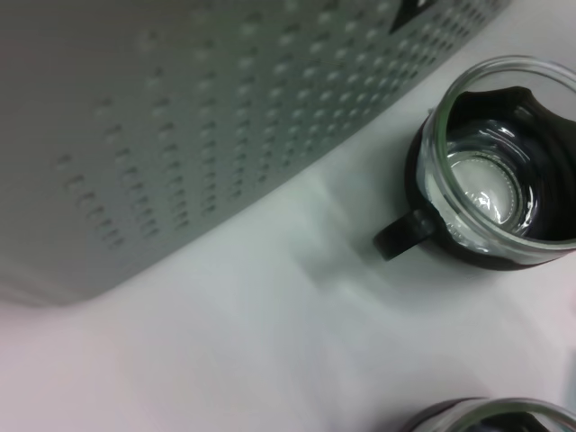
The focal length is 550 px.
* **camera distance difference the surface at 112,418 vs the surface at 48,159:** 10 cm
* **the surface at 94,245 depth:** 15 cm
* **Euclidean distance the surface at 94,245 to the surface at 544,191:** 18 cm
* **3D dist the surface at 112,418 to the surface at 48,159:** 13 cm
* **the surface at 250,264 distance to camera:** 22 cm
